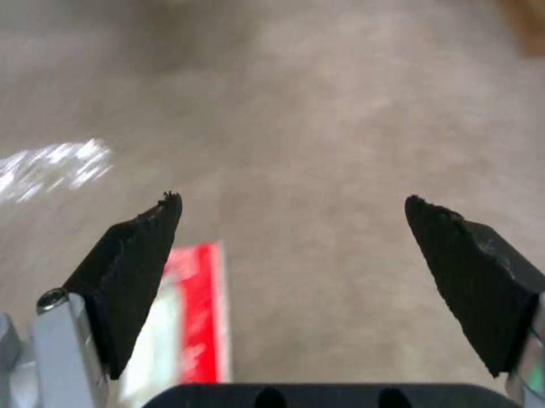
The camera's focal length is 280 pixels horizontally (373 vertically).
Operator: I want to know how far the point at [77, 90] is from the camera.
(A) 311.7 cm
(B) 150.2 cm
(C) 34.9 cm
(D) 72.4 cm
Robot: C
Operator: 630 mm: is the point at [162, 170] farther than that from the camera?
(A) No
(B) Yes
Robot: A
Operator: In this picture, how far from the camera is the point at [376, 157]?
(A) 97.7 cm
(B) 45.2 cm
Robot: B
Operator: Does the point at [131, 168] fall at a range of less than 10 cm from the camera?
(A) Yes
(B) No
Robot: B
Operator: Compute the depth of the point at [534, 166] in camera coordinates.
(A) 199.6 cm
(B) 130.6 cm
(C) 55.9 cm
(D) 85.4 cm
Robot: C
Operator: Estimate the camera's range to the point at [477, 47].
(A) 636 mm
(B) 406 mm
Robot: A
